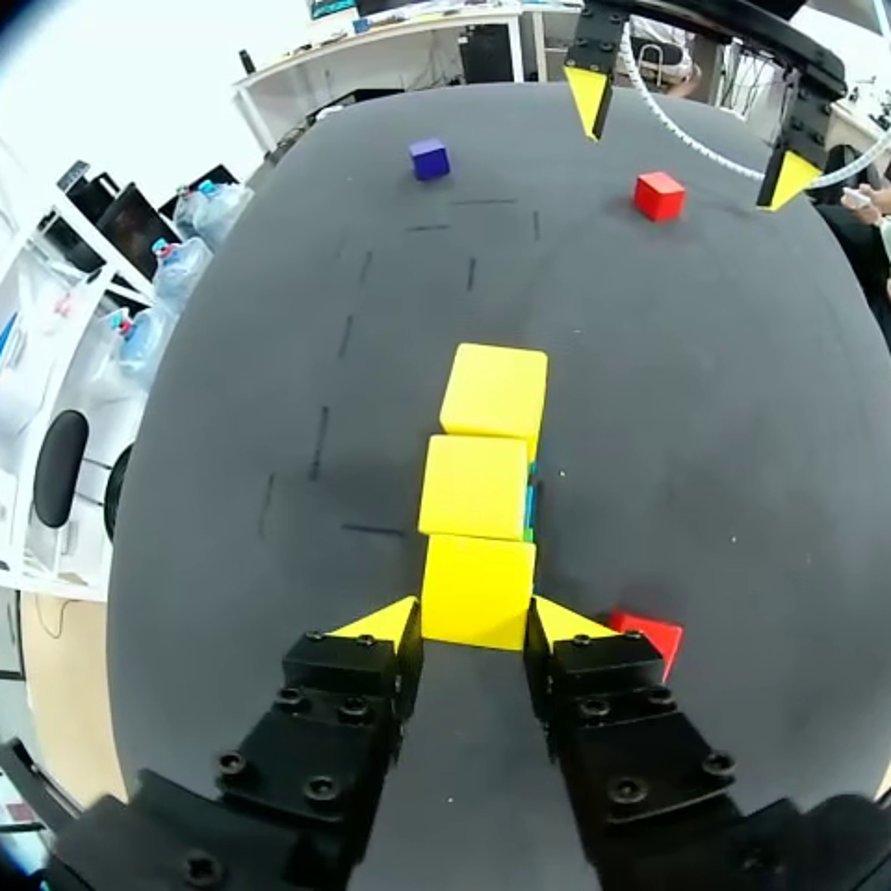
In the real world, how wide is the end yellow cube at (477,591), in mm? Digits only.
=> 31
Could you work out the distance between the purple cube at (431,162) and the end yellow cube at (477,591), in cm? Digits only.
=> 36.0
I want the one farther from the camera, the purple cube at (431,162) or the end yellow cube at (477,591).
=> purple cube
